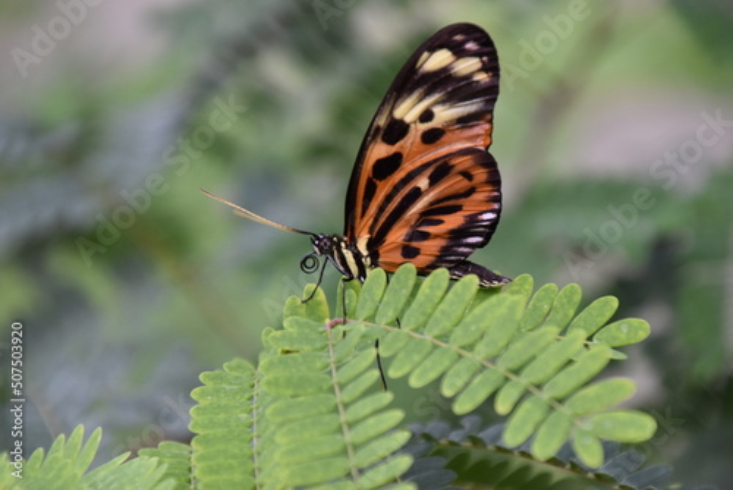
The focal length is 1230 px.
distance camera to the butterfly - 0.190 m.
